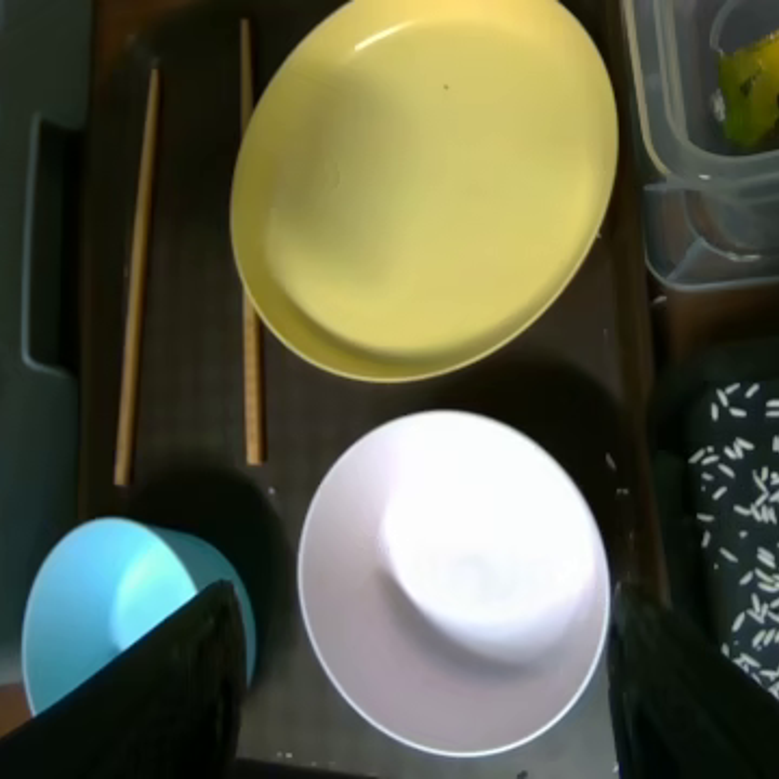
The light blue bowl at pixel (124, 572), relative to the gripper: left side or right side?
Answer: Should be left.
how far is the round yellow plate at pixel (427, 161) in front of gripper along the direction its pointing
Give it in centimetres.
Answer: Approx. 26.3 centimetres.
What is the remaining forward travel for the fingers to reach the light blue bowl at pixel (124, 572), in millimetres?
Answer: Approximately 213 millimetres.
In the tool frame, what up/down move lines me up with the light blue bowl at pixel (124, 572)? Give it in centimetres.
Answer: The gripper should go 16.4 centimetres down.
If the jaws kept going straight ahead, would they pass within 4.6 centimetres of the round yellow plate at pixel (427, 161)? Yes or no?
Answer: yes
